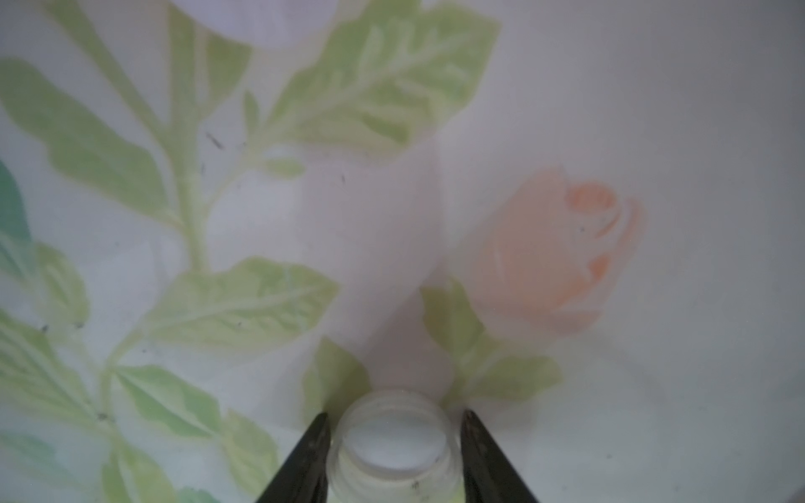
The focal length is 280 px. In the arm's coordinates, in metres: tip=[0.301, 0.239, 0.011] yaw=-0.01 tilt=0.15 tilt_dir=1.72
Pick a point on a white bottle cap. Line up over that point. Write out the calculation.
White bottle cap: pixel (394, 448)
Spot straight below the gripper: (396, 423)
Error right in the image ≈ -0.001 m
Error up in the image ≈ -0.006 m
Image right, in the arm's axes = (cos(yaw), sin(yaw)) = (cos(-0.01), sin(-0.01)) = (1.000, -0.010)
Image up, in the arm's axes = (-sin(yaw), cos(yaw)) = (0.010, 1.000)
Move = error right × image right + error up × image up = -0.001 × (1.000, -0.010) + (-0.006) × (0.010, 1.000) = (-0.001, -0.006) m
Target = tip + move = (0.301, 0.239) + (-0.001, -0.006) = (0.300, 0.233) m
Length of the move = √((-0.001)² + (-0.006)²) = 0.006 m
Lined up before moving (within 0.02 m)? 0.006 < 0.02, so yes
